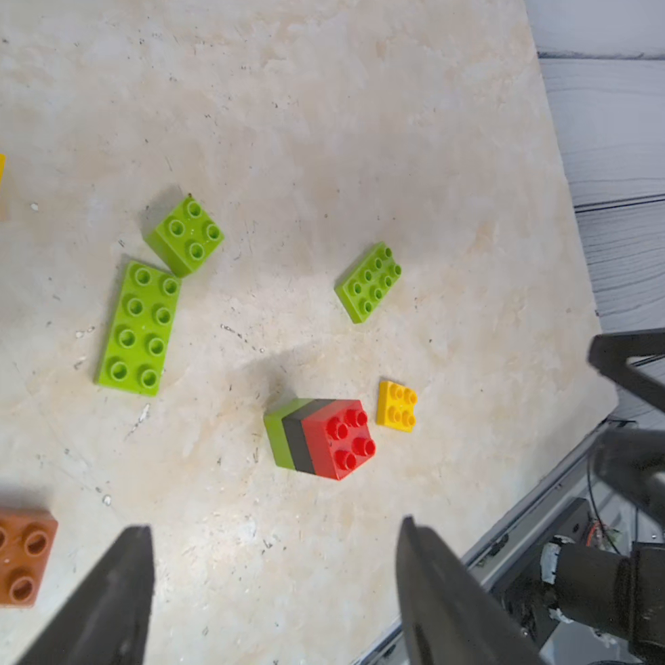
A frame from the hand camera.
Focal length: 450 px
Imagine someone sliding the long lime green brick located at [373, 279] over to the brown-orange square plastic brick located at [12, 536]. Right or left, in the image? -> left
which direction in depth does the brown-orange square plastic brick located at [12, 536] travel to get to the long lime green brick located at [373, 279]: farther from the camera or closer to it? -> farther
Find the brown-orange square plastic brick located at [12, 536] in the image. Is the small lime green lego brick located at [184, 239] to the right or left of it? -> right
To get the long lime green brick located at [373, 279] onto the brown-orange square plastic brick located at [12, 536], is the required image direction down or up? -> down
